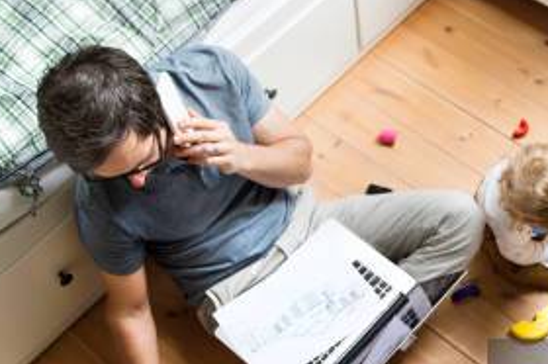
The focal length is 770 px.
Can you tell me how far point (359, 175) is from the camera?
71.5 inches

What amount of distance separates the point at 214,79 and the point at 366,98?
0.67m

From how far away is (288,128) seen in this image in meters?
1.45

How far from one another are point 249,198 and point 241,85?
21cm

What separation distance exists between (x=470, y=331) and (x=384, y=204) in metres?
0.34

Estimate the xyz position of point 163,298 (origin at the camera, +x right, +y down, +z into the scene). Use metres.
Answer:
(-0.24, 0.26, 1.71)

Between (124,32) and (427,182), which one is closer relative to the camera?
(124,32)

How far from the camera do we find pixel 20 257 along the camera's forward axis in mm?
1476

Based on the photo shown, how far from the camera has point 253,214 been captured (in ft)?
4.77

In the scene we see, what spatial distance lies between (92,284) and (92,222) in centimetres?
42

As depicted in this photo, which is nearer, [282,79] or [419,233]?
[419,233]

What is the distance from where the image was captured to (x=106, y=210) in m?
1.31

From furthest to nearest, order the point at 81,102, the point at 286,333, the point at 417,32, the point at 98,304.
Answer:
the point at 417,32, the point at 98,304, the point at 286,333, the point at 81,102

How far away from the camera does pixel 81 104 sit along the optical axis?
1120 mm

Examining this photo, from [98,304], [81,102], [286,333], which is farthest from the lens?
[98,304]

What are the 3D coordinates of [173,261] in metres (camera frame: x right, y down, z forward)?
(-0.18, 0.15, 1.44)

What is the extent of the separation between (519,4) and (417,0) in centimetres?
28

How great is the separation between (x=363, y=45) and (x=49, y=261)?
950 mm

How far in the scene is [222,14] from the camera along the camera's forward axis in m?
1.60

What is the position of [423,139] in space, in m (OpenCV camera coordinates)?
(0.36, -0.10, 1.85)

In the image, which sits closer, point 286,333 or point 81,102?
point 81,102

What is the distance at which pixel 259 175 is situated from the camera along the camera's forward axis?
1.37m

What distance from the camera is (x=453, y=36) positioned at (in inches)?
80.2
